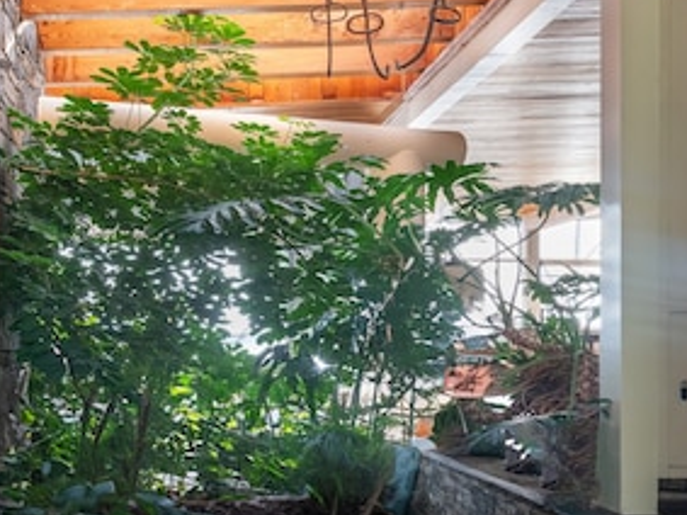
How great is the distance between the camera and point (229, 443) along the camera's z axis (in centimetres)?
461

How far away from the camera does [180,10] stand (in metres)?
4.86

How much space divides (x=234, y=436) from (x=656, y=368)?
2133 millimetres

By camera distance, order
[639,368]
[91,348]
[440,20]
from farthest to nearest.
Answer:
[440,20], [91,348], [639,368]

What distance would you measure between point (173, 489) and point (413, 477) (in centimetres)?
134

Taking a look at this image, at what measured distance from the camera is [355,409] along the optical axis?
494cm

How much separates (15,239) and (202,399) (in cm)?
115

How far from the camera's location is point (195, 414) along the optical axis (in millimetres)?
4619

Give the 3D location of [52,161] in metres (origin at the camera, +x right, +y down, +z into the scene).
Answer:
(-1.23, -0.40, 4.10)

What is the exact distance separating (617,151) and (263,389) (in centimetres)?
187

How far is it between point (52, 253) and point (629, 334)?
7.43ft

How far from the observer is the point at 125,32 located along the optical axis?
5.45 meters

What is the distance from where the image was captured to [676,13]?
3.38m

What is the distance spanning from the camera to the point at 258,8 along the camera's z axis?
500 cm

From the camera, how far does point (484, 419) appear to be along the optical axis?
517 centimetres

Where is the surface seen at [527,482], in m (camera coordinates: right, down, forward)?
(0.74, 0.91, 4.04)

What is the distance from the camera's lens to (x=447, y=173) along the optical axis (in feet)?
13.0

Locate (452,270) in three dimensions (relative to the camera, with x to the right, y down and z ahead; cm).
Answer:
(50, 7, 468)

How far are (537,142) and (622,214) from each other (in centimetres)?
378

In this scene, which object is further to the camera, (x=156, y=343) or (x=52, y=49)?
(x=52, y=49)

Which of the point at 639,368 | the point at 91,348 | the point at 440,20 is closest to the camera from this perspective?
the point at 639,368

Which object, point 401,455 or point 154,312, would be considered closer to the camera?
point 154,312
